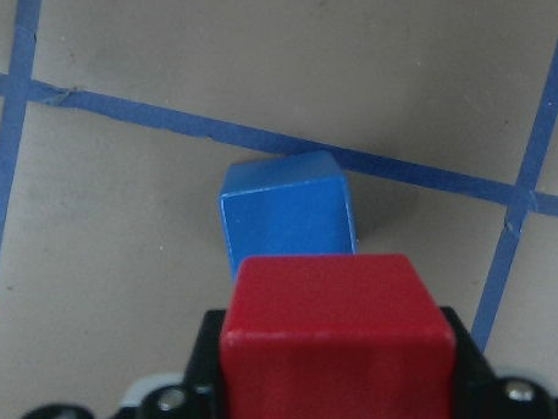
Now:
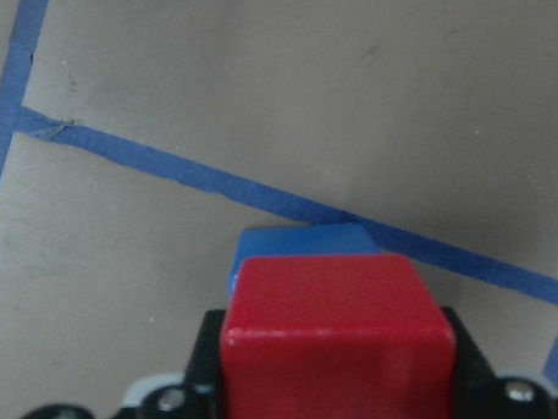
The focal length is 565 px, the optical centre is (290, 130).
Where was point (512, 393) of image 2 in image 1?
on the gripper
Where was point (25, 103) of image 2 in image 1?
[33, 76]
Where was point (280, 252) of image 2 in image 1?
[259, 176]
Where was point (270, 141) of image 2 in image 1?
[244, 88]
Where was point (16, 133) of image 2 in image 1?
[29, 103]
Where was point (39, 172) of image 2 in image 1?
[53, 134]
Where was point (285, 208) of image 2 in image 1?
[262, 144]
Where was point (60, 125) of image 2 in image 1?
[65, 92]
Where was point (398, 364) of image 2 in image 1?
on the gripper
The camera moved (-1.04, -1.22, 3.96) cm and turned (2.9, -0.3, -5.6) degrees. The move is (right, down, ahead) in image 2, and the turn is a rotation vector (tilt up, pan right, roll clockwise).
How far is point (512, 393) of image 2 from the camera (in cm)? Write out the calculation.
In image 1: it moves with the camera, so can't triangulate
Estimated depth ≈ 10.7 cm
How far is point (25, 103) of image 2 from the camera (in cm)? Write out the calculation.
In image 1: (33, 76)
Lens distortion: small
Corrected for the turn = (33, 76) rotated by (-2.9, 0.3, 5.6) degrees = (43, 80)
Shift in y = 80 − 103 = -23 px
Pixels from centre = 80 − 130 = -50 px
Depth = (focal length × move down − pixels from centre × move ahead) ÷ shift = (565 × (-1.22) − (-50) × 3.96) ÷ (-23) = (-689.3 − (-198)) ÷ (-23) = -491.3 ÷ (-23) = 21.4 cm
